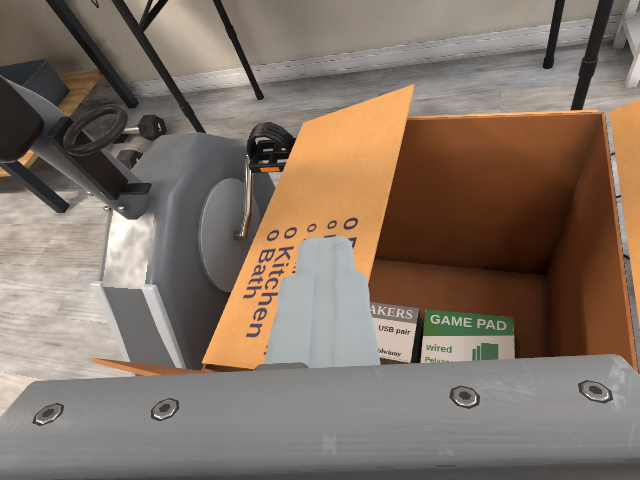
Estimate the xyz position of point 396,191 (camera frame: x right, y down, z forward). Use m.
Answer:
(0.155, -0.098, 0.828)

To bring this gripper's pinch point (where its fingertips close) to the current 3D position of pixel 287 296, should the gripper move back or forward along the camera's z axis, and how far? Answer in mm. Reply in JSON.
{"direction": "back", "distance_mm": 42}

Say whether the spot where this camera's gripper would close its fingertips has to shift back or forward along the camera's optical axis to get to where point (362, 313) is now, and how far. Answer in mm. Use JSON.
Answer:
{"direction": "back", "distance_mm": 52}

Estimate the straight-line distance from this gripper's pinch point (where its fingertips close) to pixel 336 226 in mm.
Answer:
356

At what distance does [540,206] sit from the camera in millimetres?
754

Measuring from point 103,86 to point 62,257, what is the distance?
37.76 inches

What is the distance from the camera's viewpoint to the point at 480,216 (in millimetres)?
822

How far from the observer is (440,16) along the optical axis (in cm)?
137.5

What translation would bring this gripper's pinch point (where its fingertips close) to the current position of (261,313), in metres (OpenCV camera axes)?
(-0.074, 0.082, 0.337)

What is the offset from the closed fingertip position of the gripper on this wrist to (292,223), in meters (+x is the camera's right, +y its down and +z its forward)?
(-0.041, -0.031, 0.411)

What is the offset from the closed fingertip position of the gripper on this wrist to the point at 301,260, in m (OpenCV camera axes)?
(-0.009, -0.001, -0.021)

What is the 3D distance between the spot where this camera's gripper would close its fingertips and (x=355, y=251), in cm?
31.3

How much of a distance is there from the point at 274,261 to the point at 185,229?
25.0cm

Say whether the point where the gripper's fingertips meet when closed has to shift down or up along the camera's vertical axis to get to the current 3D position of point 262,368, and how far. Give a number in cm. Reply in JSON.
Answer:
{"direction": "down", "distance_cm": 2.1}

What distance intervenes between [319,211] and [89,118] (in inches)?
12.69

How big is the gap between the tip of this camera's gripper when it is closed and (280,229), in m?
0.423

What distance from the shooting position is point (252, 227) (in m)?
0.932

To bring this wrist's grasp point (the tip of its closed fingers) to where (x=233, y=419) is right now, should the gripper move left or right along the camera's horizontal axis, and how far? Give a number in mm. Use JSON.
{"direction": "left", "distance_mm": 17}

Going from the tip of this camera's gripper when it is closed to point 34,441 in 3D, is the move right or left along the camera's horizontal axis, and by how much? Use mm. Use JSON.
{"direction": "left", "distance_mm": 49}

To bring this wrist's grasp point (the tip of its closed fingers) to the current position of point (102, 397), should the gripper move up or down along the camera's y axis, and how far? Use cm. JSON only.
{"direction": "down", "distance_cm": 2.1}
